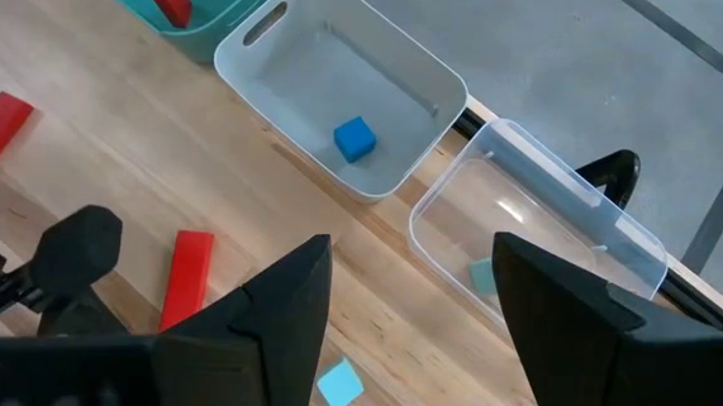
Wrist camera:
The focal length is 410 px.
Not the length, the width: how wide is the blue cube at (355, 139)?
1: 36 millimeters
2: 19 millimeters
1
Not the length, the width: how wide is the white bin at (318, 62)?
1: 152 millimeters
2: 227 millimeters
1
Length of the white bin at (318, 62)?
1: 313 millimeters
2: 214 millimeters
2
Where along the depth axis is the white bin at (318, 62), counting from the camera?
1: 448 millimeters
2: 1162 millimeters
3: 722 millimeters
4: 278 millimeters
1
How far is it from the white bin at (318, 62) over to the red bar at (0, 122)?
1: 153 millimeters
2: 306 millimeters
2
